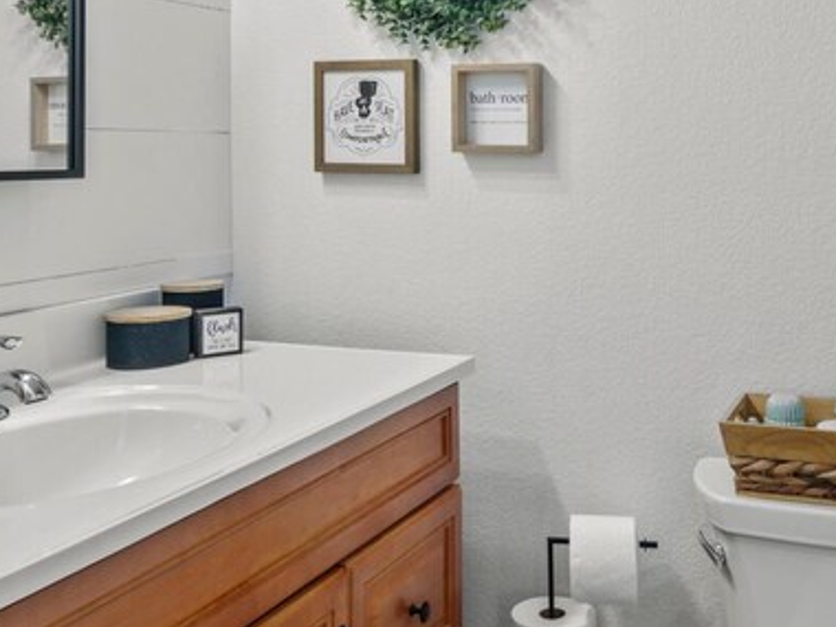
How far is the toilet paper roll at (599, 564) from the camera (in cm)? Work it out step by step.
Edges: (602, 514), (602, 604)
Actual span ≈ 14.3 cm
Span in the image = 604 − 514 = 90 px
Focal length ≈ 1150 px
Depth = focal length × actual span ÷ span in the image = 1150 × 14.3 ÷ 90 = 182.7 cm
